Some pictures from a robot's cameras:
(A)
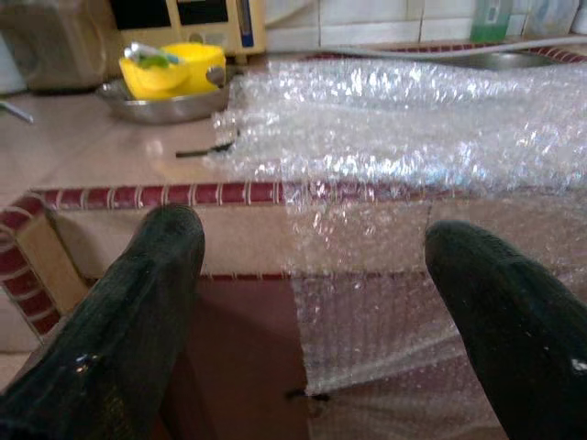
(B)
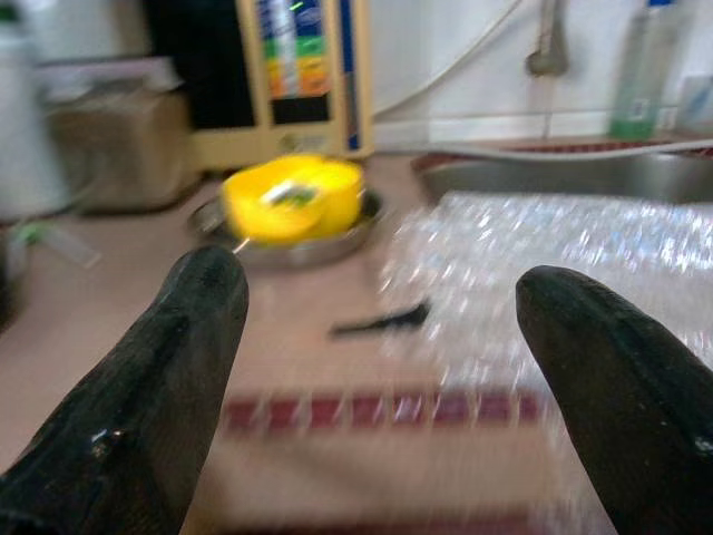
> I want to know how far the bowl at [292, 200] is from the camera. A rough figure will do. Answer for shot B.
12 in
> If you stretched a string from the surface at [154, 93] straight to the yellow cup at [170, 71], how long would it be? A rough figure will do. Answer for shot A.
1 in
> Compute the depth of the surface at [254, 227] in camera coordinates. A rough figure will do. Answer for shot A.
10 in
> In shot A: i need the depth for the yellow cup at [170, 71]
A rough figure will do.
13 in
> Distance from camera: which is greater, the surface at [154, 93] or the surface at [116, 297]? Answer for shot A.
the surface at [154, 93]
